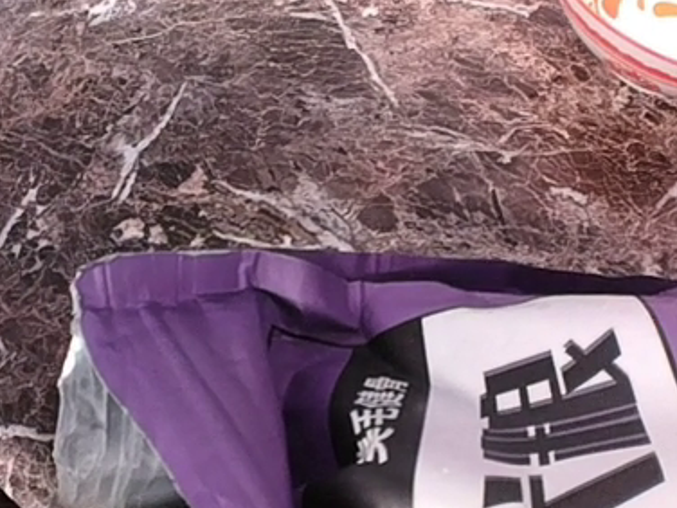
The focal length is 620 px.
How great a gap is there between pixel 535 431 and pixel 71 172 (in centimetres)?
26.5

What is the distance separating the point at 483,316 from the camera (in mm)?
115

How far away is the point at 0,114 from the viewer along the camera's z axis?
1.029 ft

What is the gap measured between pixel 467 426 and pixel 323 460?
2.4 centimetres

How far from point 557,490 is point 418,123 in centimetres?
20.9

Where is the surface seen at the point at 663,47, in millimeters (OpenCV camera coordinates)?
(154, -99, 255)

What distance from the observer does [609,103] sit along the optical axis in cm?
26.1

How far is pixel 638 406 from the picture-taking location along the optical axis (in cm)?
8.8

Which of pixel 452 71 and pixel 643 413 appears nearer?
pixel 643 413

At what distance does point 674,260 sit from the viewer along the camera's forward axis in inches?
8.94

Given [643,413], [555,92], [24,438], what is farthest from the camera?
[555,92]

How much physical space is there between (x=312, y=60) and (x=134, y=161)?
0.099m

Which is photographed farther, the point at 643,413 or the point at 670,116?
the point at 670,116

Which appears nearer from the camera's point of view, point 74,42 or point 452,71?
point 452,71

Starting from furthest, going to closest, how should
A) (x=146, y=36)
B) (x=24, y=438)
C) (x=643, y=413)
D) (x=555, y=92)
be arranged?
(x=146, y=36) > (x=555, y=92) > (x=24, y=438) > (x=643, y=413)

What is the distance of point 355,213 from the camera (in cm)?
25.5

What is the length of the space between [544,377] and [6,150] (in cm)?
30.6

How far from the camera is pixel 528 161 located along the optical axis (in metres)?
0.254

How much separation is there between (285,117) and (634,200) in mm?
158

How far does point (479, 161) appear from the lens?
0.843 feet

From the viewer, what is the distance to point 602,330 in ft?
0.341

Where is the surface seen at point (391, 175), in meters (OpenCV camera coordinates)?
(0.023, -0.033, 0.260)

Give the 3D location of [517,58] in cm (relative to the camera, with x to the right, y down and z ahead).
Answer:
(8.5, -9.3, 27.6)
